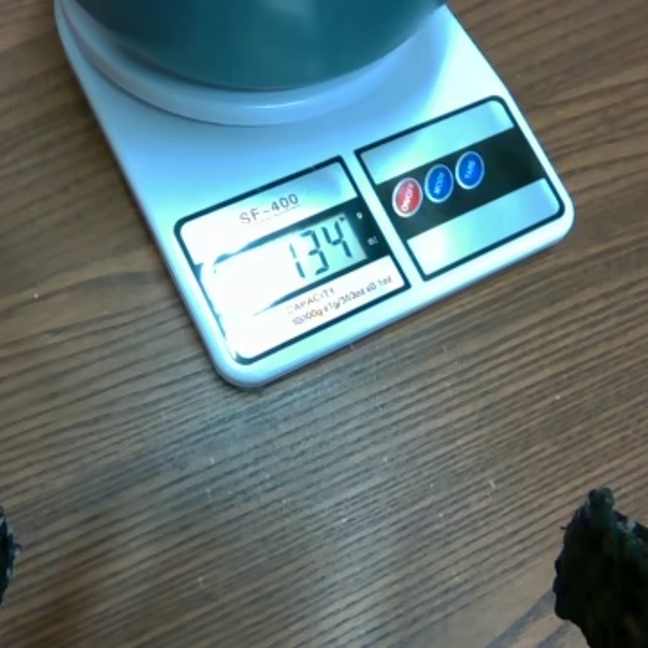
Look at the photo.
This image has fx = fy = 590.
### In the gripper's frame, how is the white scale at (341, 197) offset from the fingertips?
right: 1.6 cm, then up: 2.0 cm, then forward: 14.2 cm

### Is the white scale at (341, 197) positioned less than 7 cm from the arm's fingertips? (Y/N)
N

